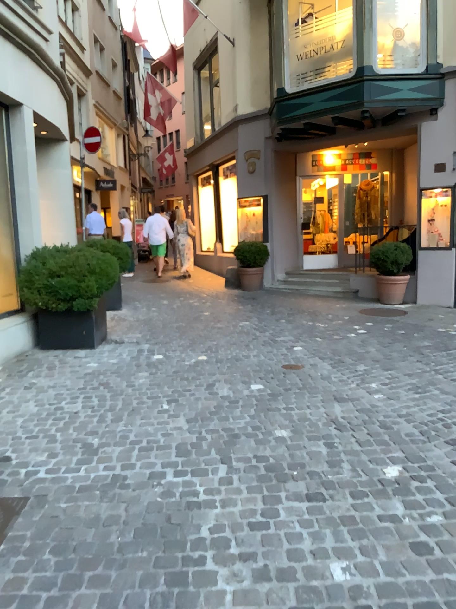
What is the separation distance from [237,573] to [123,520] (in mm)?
621

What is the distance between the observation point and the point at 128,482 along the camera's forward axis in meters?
2.63

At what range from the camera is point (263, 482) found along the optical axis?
261cm

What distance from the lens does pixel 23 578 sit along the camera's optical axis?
1.92 metres

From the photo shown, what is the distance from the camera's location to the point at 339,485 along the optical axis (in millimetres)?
2580

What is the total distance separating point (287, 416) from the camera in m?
3.52

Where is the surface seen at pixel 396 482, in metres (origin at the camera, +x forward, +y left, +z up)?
(2.60, -0.87, -0.94)

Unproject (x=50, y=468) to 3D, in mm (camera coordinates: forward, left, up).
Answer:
(2811, 977, -941)

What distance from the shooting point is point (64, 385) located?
420 cm

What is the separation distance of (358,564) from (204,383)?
2.41m

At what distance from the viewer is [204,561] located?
2018 millimetres

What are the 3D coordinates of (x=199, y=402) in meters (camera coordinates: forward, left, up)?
(3.83, 0.21, -0.78)

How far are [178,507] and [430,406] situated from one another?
213 cm

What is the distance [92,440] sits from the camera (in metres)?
3.16

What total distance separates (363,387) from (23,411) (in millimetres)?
2599

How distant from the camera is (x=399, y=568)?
6.42 ft
